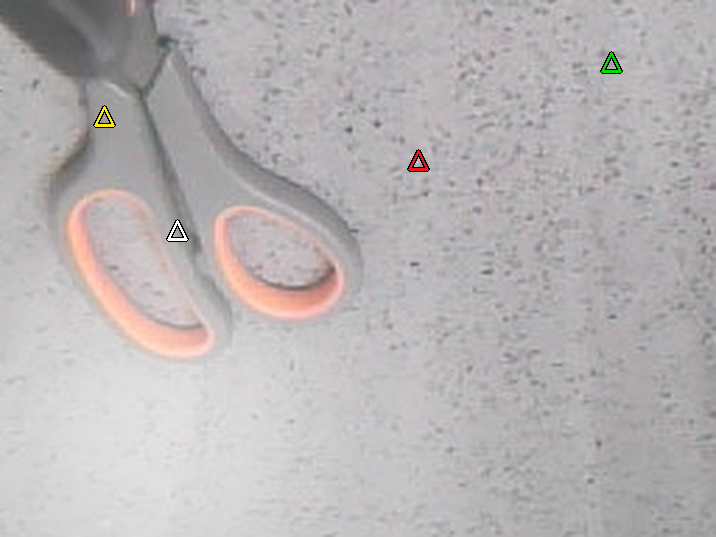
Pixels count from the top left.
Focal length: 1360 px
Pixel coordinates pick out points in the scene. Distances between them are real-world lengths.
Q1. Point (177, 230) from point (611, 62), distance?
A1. It comes to 121mm.

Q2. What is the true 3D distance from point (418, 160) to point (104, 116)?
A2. Estimated: 78mm.

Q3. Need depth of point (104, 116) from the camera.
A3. I'd estimate 340mm.

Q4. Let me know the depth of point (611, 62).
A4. The depth is 329mm.

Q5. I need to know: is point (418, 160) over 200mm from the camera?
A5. yep

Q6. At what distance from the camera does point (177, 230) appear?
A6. Point (177, 230) sits about 366mm away.

